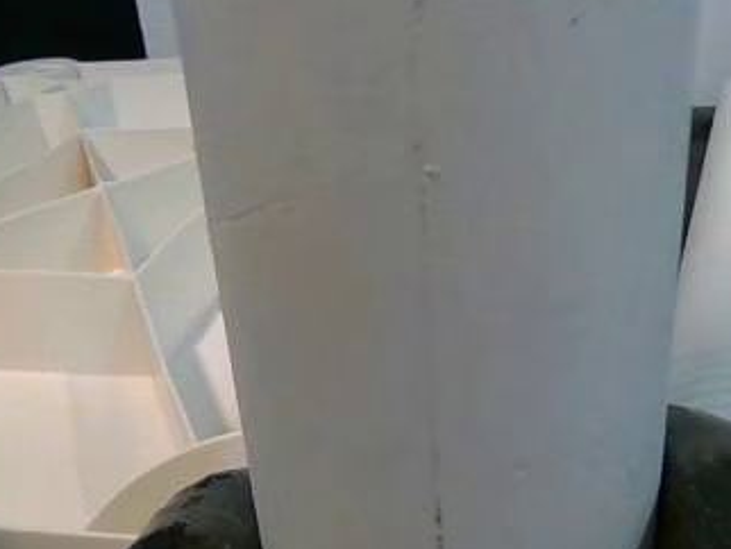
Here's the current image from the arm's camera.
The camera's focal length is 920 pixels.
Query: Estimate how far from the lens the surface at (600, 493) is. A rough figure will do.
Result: 7 centimetres or so.
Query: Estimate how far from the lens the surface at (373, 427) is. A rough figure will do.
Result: 6 centimetres or so.
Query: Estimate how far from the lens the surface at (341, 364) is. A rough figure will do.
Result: 6 centimetres or so.
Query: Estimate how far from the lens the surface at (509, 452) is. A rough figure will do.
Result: 6 centimetres or so.
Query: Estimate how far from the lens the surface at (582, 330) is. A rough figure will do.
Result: 6 centimetres or so.
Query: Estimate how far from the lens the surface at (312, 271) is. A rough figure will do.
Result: 6 centimetres or so.
